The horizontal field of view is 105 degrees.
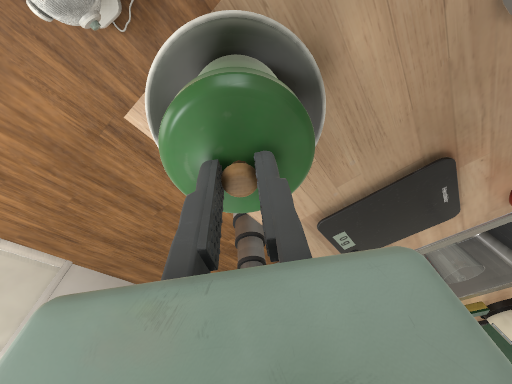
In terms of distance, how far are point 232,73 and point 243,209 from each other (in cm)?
8.9

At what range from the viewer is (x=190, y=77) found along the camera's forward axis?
0.586 ft

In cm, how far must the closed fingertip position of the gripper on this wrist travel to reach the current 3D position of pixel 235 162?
1.8

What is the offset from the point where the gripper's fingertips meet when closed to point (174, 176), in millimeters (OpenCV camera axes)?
(-41, 17, -5)

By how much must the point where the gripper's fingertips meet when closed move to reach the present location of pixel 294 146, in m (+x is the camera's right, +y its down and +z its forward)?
(0.035, 0.000, -0.014)

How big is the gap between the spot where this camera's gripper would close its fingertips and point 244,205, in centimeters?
4.0

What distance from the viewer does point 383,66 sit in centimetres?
20.8

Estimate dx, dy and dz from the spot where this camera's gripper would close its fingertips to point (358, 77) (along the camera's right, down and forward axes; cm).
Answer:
(12.3, -9.7, 8.1)

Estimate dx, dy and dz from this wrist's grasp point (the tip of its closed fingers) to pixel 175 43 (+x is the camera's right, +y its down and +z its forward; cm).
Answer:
(-4.3, -7.3, 0.1)

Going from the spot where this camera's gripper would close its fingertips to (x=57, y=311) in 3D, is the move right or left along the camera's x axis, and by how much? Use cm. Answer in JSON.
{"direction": "left", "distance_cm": 3.0}

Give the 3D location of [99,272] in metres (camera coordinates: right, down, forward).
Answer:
(-1.624, 0.835, 2.030)

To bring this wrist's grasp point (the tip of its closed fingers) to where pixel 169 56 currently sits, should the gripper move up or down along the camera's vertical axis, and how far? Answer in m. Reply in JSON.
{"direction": "up", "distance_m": 0.071}

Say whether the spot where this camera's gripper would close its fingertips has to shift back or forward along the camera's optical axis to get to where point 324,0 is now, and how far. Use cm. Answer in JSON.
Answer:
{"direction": "forward", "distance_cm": 4.0}

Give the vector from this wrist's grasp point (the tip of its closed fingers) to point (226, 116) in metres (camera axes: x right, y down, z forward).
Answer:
(-0.004, -0.012, -0.029)

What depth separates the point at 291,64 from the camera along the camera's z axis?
0.543ft

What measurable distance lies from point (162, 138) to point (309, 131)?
3.36 inches

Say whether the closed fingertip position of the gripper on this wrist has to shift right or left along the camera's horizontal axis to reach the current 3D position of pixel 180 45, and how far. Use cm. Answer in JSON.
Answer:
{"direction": "left", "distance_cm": 4.3}

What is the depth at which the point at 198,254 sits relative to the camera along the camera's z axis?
0.068 metres

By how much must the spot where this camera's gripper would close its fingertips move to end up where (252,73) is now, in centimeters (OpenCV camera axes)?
(1.0, -3.2, -3.4)

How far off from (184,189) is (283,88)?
3.46 inches
